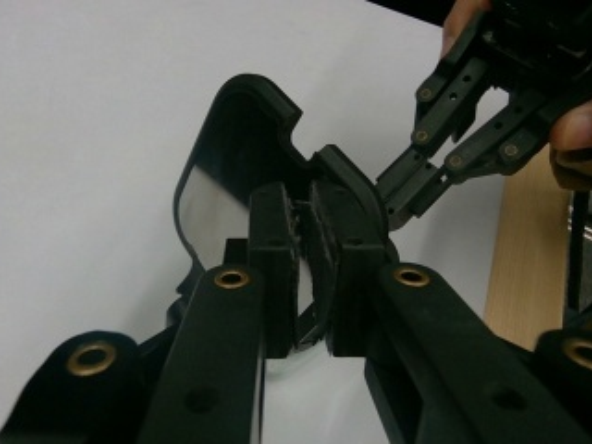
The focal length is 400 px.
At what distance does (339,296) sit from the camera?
84 millimetres

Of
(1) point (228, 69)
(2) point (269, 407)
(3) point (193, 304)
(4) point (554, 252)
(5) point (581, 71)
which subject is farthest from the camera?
(1) point (228, 69)

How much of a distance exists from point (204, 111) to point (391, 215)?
0.197 metres

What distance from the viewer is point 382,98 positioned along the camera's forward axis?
38.0 centimetres

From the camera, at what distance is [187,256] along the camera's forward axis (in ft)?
0.832

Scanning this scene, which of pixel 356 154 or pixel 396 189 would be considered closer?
pixel 396 189

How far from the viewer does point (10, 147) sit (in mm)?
271

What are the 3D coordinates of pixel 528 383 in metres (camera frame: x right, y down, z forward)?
(0.030, 0.021, 0.054)

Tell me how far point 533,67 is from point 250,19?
1.008 feet

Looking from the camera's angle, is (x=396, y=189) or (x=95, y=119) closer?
(x=396, y=189)

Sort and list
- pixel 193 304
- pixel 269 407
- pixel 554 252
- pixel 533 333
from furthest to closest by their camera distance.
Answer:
pixel 554 252 > pixel 533 333 > pixel 269 407 > pixel 193 304

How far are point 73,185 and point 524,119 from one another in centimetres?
26.8

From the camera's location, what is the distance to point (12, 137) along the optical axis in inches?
10.85

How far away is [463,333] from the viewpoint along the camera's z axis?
6.3 cm

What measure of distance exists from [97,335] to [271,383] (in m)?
0.176

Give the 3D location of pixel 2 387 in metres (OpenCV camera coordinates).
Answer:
(-0.149, 0.084, 0.193)

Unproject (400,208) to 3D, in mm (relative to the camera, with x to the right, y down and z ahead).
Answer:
(51, -7, 201)

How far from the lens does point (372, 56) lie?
0.417 metres

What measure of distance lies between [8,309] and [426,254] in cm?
26.7

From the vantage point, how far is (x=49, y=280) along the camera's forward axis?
227 mm

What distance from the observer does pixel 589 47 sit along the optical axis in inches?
6.86

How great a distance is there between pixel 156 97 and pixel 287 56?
0.138 metres
